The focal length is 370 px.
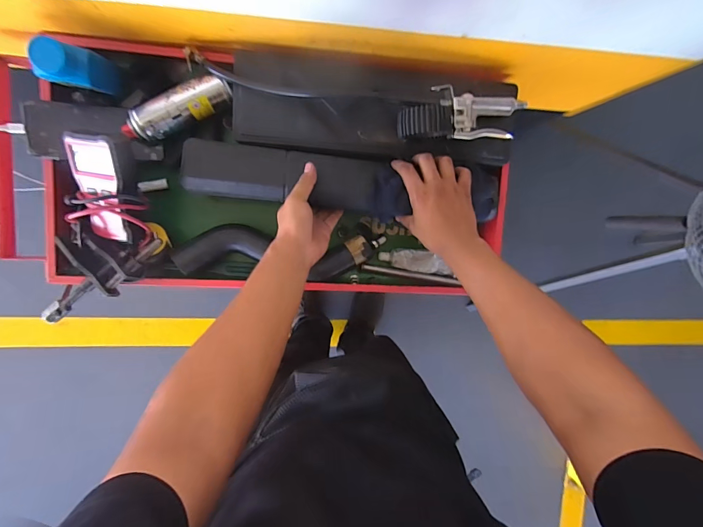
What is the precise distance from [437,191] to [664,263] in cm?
80.0

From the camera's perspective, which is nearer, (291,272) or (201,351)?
(201,351)

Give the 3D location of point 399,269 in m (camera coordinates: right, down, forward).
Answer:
(0.084, 0.010, 0.637)

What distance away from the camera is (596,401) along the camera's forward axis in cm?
30.9

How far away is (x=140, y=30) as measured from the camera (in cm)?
47.4

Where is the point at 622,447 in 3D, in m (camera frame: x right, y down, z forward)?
(0.211, 0.143, 0.286)

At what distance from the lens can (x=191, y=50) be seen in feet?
1.657

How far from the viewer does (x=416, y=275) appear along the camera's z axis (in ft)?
2.086

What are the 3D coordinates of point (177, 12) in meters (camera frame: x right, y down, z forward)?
(-0.220, -0.316, 0.463)

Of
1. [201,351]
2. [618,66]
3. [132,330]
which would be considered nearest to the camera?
[201,351]

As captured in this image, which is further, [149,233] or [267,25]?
[149,233]

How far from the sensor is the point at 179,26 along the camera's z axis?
47.6 cm

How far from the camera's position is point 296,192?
1.660ft

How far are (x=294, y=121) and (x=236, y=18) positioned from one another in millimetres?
140

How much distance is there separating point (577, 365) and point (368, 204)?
13.25 inches

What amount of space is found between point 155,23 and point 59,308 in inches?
15.93

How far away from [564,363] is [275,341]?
0.285 m

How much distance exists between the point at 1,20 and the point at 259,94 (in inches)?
45.66

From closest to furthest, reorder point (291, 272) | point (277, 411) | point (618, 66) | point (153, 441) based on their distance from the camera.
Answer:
point (153, 441)
point (291, 272)
point (277, 411)
point (618, 66)

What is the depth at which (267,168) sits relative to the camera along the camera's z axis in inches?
21.29

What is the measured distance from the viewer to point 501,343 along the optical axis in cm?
40.8

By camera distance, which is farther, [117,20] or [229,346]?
[117,20]

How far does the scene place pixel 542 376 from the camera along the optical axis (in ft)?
1.156
